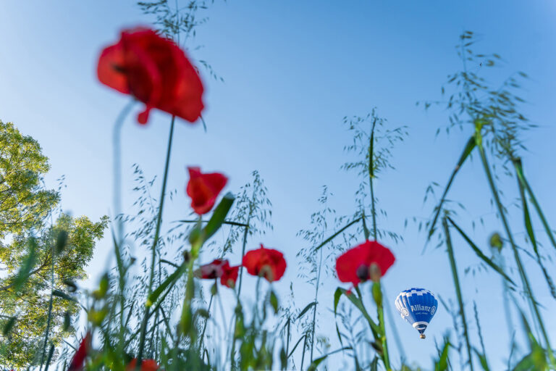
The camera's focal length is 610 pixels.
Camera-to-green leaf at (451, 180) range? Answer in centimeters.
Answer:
54.8
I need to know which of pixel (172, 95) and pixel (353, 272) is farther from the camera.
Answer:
pixel (353, 272)
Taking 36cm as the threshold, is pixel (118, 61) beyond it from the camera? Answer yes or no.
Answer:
Yes.
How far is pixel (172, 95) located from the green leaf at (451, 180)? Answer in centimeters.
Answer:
25.7
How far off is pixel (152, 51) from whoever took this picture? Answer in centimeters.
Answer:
49.8
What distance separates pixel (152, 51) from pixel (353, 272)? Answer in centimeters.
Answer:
30.5
